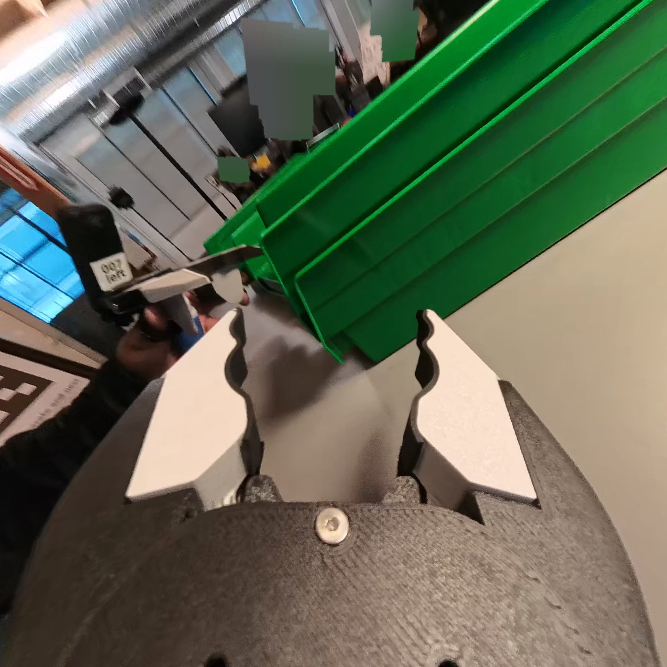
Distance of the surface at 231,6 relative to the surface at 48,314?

Approximately 568 cm.

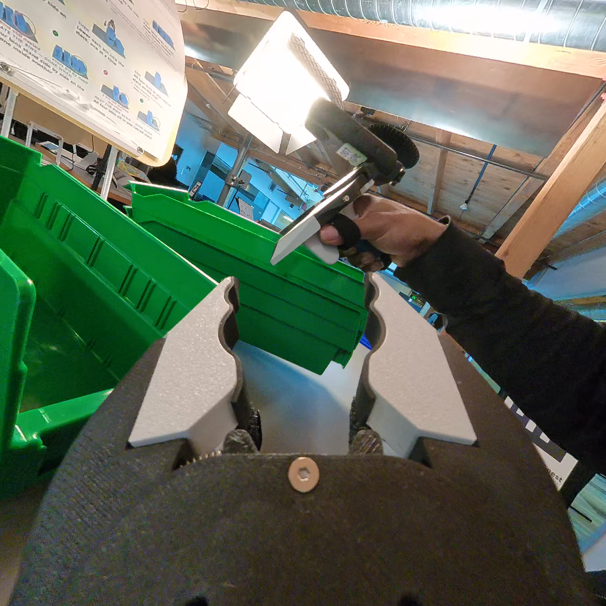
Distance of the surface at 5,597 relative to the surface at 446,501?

Approximately 15 cm.

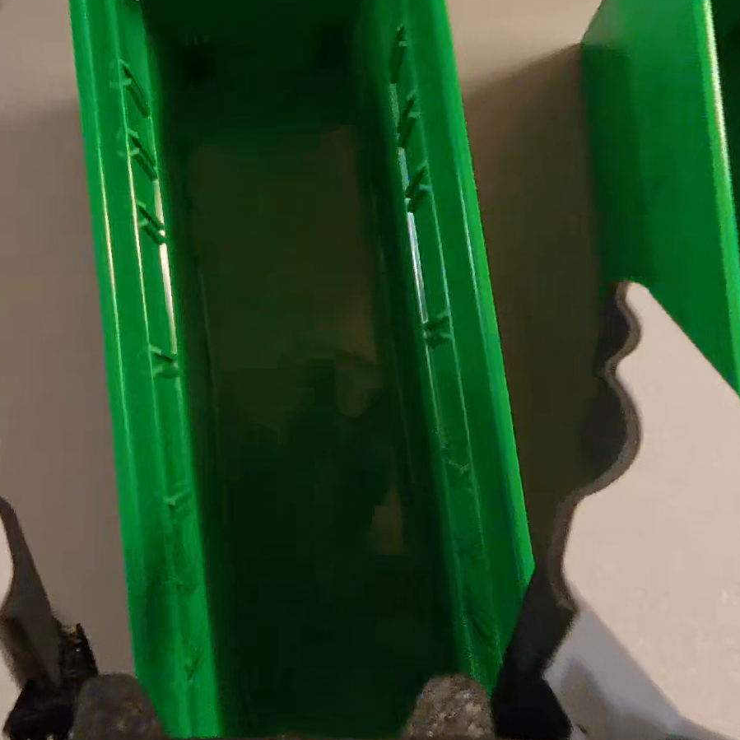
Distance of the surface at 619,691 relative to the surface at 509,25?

Approximately 29 cm.

